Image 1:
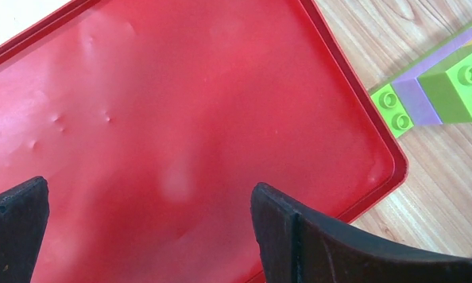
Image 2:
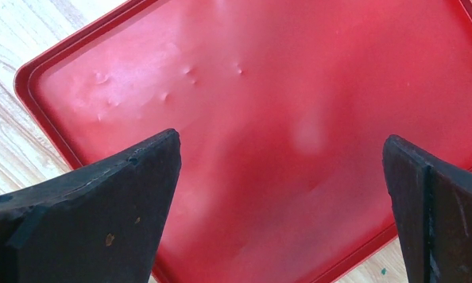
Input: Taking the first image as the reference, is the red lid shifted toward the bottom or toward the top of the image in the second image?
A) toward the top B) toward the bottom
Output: A
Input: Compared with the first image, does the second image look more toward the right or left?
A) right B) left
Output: B
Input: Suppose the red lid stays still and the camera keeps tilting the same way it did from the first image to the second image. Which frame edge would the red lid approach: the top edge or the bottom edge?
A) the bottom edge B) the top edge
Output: B
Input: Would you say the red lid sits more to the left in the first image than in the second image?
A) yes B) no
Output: A
